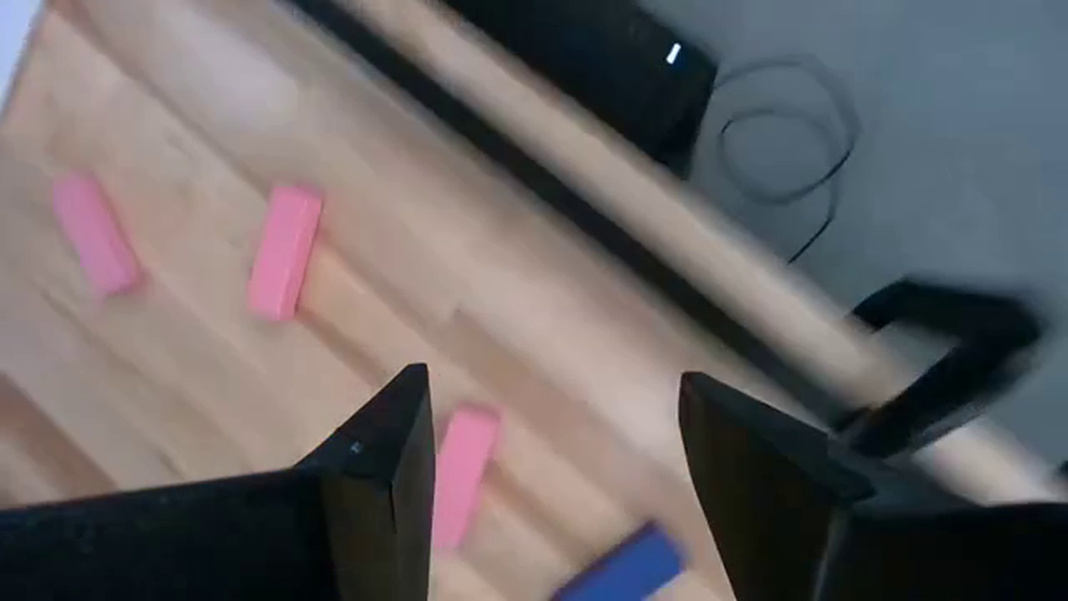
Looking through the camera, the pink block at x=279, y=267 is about 30 centimeters away.
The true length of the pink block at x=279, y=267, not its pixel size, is 8 centimeters.
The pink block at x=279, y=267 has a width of 3 centimeters.
